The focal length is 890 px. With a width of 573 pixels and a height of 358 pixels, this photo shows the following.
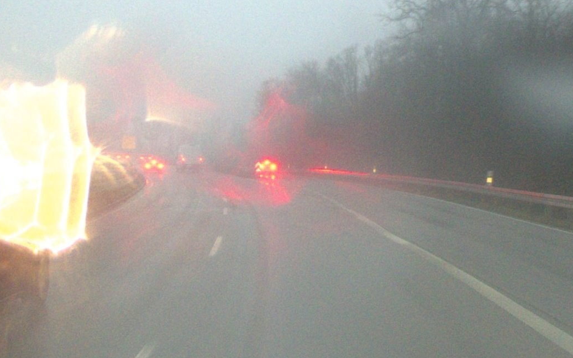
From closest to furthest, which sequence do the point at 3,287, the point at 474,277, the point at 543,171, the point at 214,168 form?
the point at 3,287 → the point at 474,277 → the point at 543,171 → the point at 214,168

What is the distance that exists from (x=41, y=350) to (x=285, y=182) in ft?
218

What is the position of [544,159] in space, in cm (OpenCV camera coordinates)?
(1097, -80, 3751)

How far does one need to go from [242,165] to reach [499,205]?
42440 mm

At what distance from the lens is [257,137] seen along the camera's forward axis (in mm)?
74025

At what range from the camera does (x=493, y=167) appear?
33543 millimetres

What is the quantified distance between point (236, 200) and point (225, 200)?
94 cm

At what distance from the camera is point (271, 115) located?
2911 inches

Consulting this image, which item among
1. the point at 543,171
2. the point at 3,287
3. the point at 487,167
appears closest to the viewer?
the point at 3,287

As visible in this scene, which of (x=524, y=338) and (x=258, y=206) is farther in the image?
(x=258, y=206)

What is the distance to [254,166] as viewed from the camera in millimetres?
74072

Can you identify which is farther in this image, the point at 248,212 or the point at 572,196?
the point at 248,212

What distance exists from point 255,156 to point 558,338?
6633 cm

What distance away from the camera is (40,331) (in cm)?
848

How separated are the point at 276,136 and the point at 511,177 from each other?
4205 centimetres

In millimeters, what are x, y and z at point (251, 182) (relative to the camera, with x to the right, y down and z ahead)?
(-2859, 263, 74127)

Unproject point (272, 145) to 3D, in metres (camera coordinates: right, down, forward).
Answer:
(-1.20, -2.68, 74.06)

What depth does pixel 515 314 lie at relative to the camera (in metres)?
9.43

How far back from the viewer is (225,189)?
73.9m

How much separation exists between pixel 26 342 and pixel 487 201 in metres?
27.2

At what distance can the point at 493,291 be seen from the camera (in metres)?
10.8

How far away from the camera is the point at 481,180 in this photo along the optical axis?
33.6 m

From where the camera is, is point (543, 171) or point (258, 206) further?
point (258, 206)
